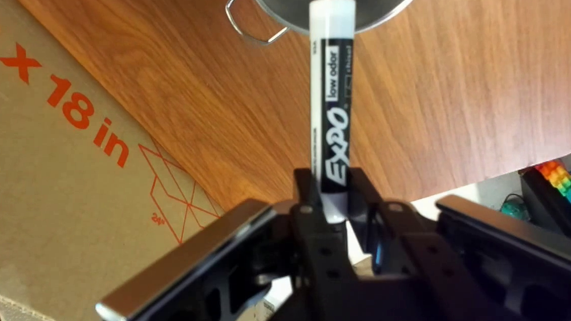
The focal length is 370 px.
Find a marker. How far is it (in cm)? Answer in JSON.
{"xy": [331, 9], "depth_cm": 14.6}
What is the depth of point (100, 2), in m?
0.25
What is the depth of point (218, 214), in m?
0.41
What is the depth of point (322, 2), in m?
0.15
